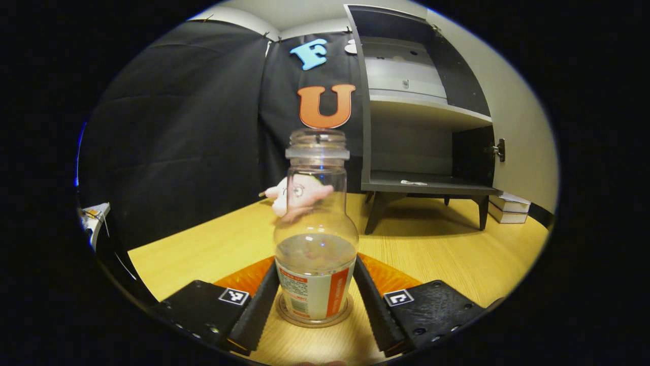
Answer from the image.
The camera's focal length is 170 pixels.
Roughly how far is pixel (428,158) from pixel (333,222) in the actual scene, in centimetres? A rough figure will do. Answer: Roughly 52 cm.
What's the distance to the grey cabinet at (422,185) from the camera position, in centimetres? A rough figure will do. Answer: Roughly 28 cm.
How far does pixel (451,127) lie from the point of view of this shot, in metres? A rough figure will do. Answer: Roughly 0.36 m.
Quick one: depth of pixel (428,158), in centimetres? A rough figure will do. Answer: Roughly 46 cm.
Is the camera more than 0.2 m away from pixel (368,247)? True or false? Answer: True.
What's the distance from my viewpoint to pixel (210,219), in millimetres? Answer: Roughly 604 mm.
